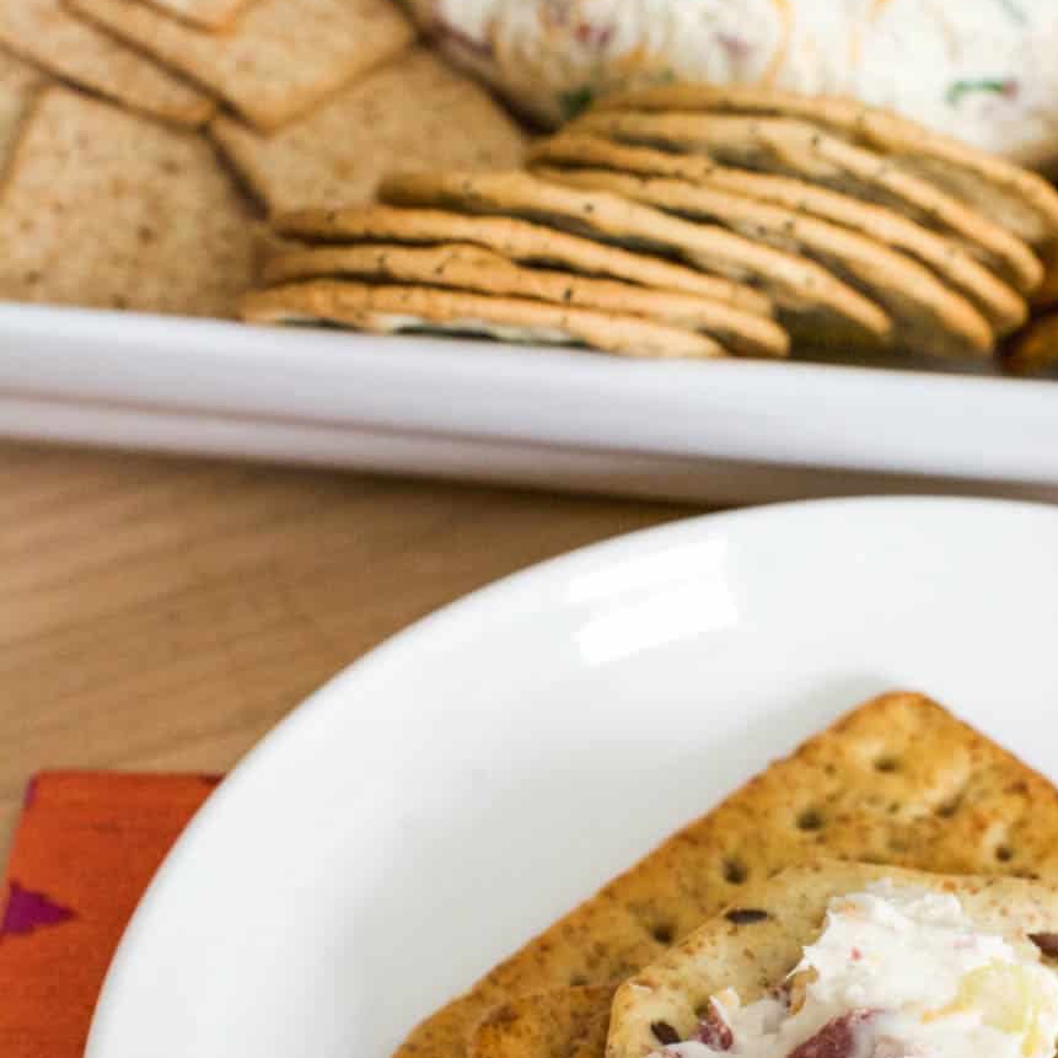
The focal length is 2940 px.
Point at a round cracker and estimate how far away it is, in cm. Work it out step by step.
Pixel: (522, 285)
Opposite edges: (274, 251), (783, 329)
Size in pixels = sqrt((783 - 274)^2 + (329 - 251)^2) = 515 px
True size: about 5.1 cm
Distance from the camera = focal length * true size / size in pixels = 2940 * 5.1 / 515 = 29.1 cm
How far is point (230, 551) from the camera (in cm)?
32.7
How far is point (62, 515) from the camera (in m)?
0.33
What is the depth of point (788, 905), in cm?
24.8
